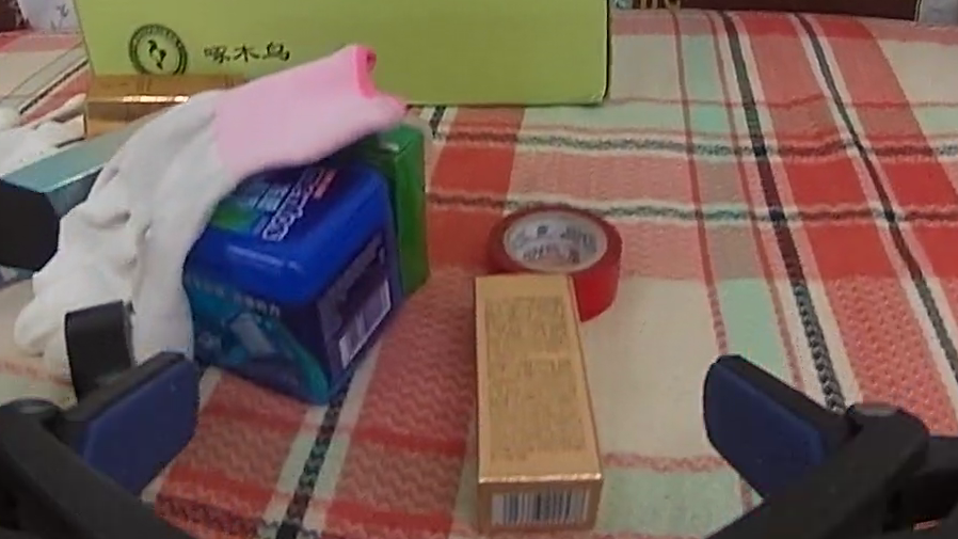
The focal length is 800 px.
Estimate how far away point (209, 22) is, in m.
0.383
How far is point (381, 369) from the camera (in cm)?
24.6
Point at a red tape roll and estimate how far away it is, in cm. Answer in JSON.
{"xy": [555, 260], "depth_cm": 26.3}
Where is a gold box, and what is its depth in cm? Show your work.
Location: (537, 403)
Opposite edges: (476, 403), (591, 403)
Size in pixels = 591 - 476 = 115 px
Real size: about 3.0 cm
Depth = focal length * real size / size in pixels = 800 * 3.0 / 115 = 20.9 cm
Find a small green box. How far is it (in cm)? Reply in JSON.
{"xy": [403, 201], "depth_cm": 25.5}
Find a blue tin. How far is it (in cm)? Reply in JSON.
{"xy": [297, 274], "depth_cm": 20.9}
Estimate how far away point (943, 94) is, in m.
0.367
